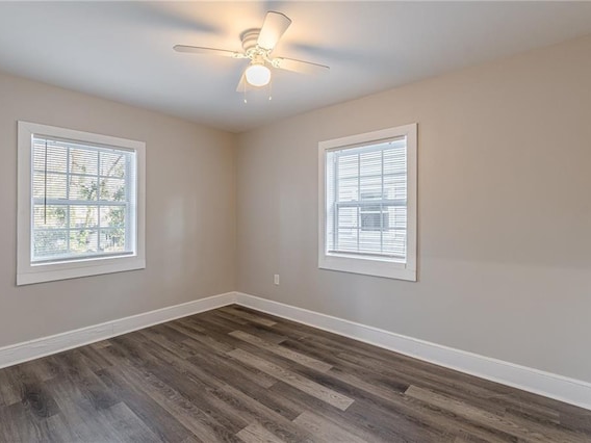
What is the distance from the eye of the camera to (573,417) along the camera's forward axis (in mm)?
2344

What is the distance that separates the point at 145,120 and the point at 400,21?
9.41 ft

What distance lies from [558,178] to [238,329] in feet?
10.5

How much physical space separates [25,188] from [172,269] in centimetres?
167

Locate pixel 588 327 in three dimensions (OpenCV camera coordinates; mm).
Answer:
(2025, 730, 2459)

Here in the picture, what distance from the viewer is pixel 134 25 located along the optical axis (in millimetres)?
2361

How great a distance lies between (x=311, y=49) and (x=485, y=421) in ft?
9.29

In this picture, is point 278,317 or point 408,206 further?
point 278,317

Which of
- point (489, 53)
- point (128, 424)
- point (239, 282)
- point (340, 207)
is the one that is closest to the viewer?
point (128, 424)

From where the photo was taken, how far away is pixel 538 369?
2.63 m

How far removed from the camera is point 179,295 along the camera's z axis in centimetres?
432

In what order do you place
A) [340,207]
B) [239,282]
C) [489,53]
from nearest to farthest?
[489,53]
[340,207]
[239,282]

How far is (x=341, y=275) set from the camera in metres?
3.76

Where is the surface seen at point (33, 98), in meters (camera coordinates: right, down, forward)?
(-2.33, -1.10, 3.18)

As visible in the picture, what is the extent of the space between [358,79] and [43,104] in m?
2.85

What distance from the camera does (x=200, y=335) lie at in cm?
369

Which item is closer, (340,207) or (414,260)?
(414,260)

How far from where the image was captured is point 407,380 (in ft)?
9.19

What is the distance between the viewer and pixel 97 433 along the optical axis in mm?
2215

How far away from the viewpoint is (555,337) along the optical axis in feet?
8.43

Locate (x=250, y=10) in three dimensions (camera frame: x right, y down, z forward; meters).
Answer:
(-0.28, -1.31, 2.21)

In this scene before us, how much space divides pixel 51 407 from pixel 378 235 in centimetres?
294

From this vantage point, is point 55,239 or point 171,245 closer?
point 55,239
